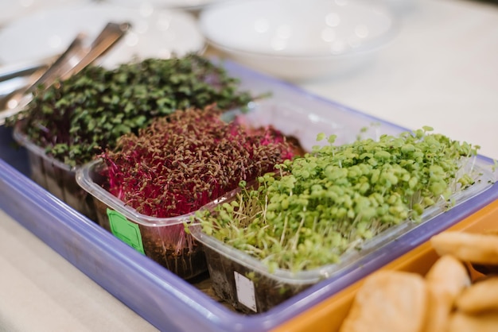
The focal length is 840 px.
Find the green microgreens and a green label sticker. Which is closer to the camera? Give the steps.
Green microgreens: at (340, 198), depth ≈ 42.7 cm
Green label sticker: at (125, 230), depth ≈ 49.8 cm
Depths: 42.7 < 49.8
Answer: green microgreens
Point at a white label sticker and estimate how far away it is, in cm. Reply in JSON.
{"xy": [245, 291], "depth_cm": 45.0}
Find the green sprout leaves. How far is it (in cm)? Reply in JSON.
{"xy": [122, 102], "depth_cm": 58.6}
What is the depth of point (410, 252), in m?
0.441
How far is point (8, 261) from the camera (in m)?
0.530
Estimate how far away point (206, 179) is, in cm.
49.6
